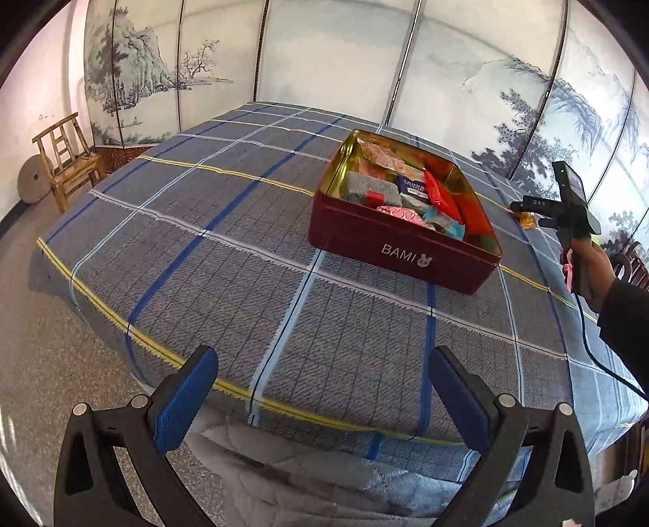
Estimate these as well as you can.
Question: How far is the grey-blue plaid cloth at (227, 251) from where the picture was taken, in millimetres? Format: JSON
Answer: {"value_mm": 199}

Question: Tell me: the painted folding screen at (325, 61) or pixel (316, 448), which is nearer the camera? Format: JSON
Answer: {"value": "pixel (316, 448)"}

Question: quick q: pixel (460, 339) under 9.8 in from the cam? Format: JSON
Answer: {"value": true}

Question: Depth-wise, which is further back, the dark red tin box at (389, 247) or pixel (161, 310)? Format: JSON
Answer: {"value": "dark red tin box at (389, 247)"}

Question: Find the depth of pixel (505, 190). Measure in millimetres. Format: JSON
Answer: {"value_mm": 492}

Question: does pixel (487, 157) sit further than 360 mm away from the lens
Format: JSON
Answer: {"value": true}

